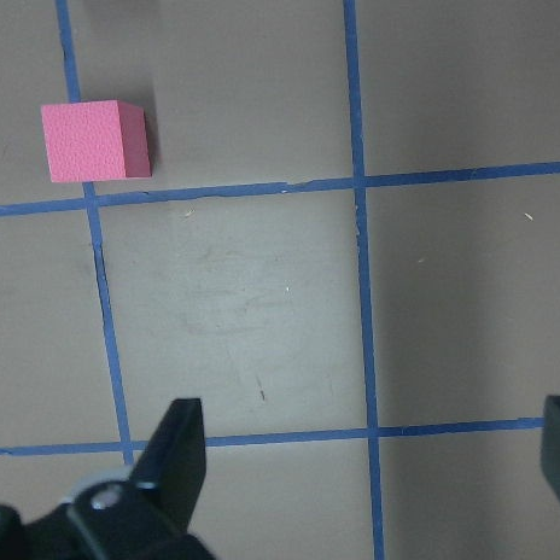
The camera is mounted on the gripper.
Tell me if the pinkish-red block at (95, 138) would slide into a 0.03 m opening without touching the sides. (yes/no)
no
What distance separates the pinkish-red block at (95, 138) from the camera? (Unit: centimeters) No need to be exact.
about 44 cm
